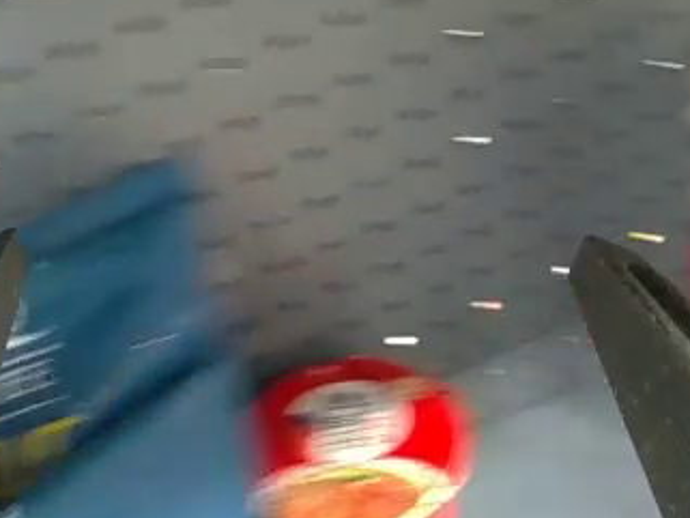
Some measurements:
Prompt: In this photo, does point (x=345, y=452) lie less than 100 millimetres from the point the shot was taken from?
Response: nope

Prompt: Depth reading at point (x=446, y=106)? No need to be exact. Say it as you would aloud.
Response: three hundred nine millimetres

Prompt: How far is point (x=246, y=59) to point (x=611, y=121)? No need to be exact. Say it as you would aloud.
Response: one hundred seventy-eight millimetres

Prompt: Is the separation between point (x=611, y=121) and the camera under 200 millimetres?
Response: nope

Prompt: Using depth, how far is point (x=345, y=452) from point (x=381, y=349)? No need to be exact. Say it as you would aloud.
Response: seventy-two millimetres

